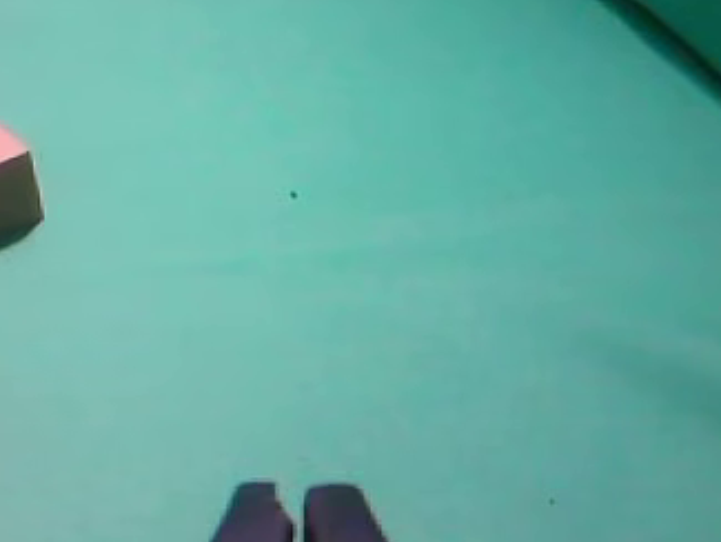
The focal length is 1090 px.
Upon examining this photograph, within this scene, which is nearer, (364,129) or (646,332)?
(646,332)

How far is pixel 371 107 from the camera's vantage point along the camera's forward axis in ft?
1.54

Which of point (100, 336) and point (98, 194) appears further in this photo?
point (98, 194)

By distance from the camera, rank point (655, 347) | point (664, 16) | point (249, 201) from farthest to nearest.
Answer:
point (664, 16), point (249, 201), point (655, 347)

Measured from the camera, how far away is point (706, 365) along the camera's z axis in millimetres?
339

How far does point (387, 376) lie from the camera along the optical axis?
0.34m

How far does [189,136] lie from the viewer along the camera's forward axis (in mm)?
454

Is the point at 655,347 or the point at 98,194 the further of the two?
the point at 98,194

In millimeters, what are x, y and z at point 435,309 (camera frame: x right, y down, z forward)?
(25, 13, 362)

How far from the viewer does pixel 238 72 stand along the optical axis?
498 mm

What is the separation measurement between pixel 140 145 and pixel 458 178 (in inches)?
5.22

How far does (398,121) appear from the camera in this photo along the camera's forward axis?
461 millimetres

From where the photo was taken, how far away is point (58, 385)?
0.34 metres

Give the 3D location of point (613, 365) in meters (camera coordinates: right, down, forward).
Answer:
(0.077, 0.029, 0.340)

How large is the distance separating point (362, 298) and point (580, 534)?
0.11 metres

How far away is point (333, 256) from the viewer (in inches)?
15.20

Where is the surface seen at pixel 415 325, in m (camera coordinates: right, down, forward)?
(0.018, 0.018, 0.357)

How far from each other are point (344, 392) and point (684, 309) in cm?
11.5

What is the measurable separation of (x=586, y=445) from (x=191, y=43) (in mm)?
300

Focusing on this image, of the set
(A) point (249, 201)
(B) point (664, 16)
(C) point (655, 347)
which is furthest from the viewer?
(B) point (664, 16)

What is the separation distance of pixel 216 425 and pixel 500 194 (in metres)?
0.15

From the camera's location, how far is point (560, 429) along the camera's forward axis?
32.0 centimetres

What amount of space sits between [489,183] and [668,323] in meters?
0.10
